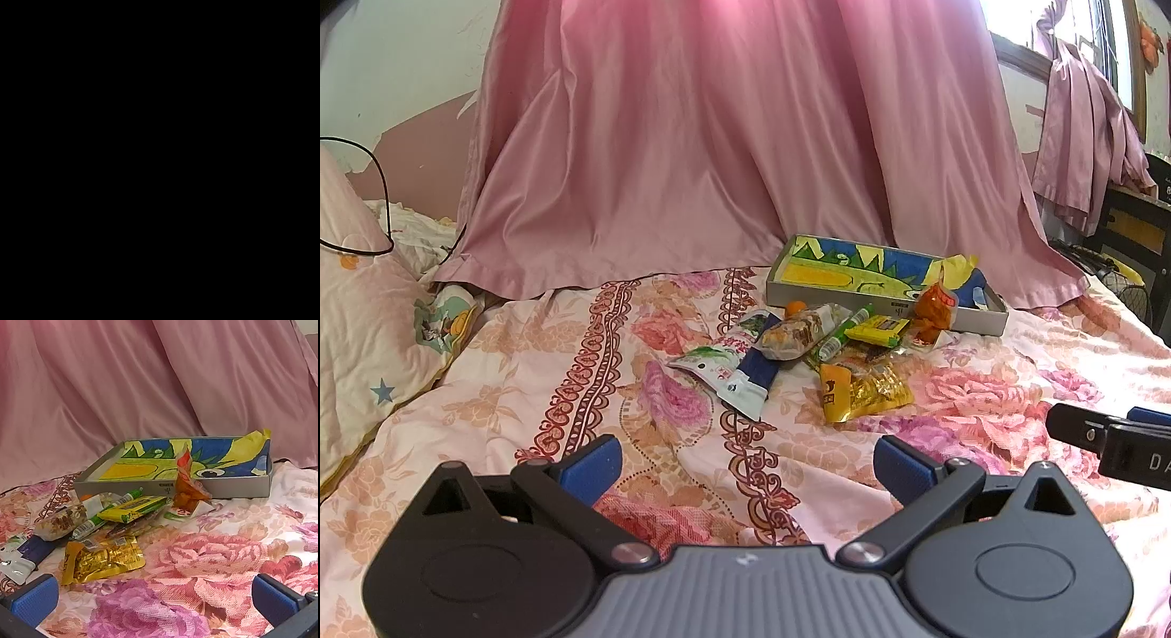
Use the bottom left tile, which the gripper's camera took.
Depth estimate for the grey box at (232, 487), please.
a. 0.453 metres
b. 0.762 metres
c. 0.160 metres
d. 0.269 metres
a
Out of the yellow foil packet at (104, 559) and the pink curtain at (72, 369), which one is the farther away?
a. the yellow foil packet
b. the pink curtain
b
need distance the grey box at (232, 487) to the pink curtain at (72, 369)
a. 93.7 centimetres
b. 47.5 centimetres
b
